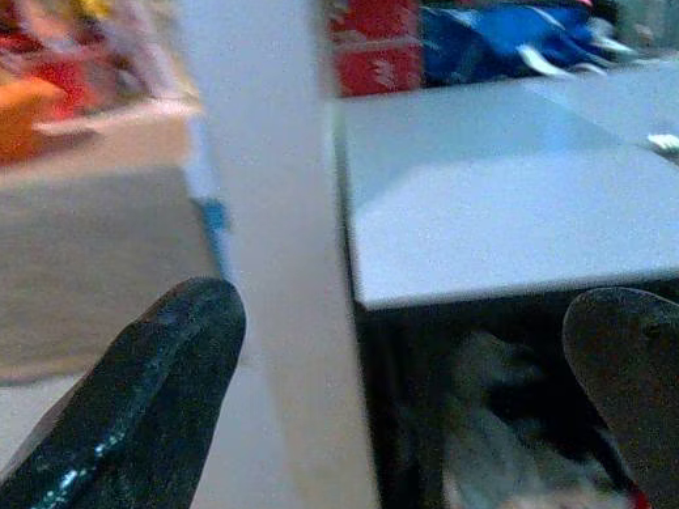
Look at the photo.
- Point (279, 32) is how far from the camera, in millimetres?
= 387
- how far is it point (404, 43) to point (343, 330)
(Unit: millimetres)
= 681
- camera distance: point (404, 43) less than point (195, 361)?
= no
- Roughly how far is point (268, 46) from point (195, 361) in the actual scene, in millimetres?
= 358
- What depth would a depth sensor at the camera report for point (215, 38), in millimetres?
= 390
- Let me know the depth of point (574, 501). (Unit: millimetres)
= 715
